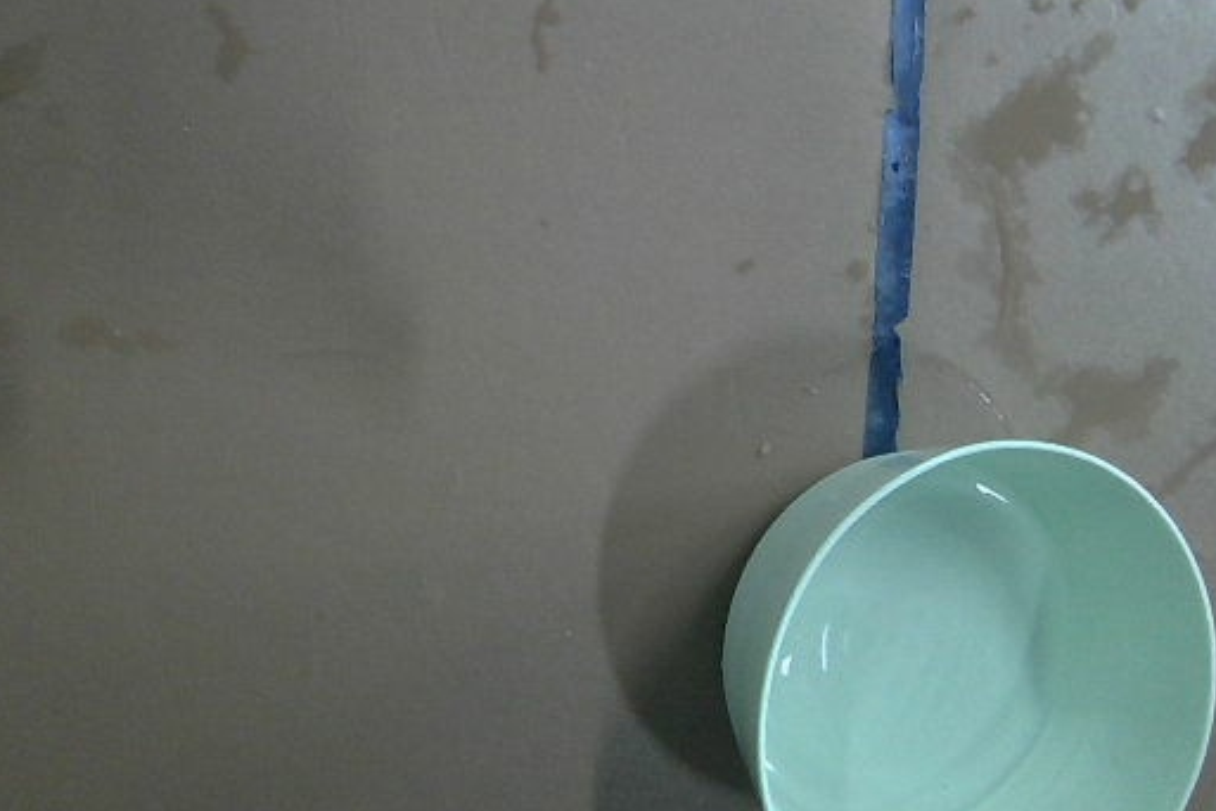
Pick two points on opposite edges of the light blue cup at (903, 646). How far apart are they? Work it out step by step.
Physical size ≈ 11.7 cm
Opposite edges: (726, 646), (1214, 646)
Size in pixels = 1214 - 726 = 488 px
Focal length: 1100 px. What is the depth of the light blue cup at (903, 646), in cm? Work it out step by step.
Distance = focal length · physical size / size in pixels = 1100 · 11.7 / 488 = 26.4 cm
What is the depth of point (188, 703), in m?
0.239
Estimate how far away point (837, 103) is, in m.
0.276
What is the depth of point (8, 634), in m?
0.229
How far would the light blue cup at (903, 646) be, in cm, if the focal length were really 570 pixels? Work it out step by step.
Distance = focal length · physical size / size in pixels = 570 · 11.7 / 488 = 13.7 cm
